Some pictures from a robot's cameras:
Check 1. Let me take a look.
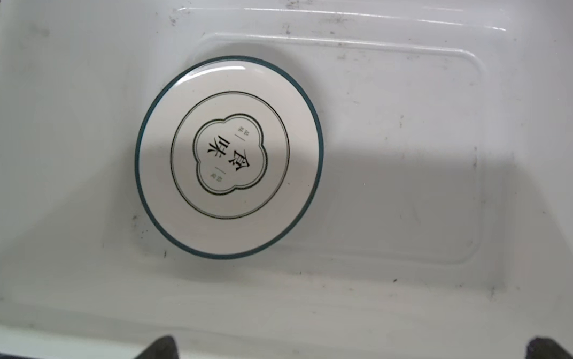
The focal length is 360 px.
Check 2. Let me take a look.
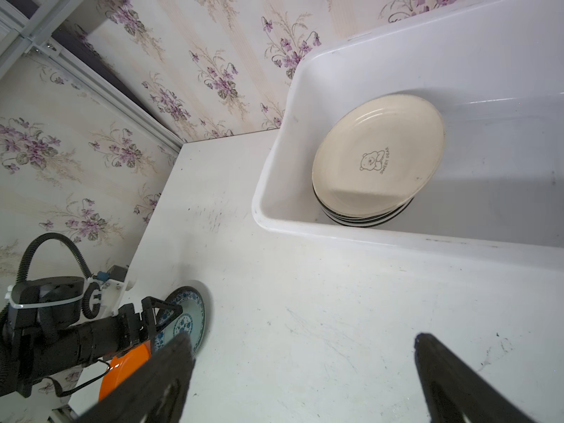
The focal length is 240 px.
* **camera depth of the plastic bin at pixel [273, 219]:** 306 mm
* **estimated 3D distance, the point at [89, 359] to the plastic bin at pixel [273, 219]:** 355 mm
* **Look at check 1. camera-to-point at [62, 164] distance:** 314 mm
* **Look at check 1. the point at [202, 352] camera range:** 213 mm
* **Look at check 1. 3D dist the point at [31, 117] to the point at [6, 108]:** 17 mm
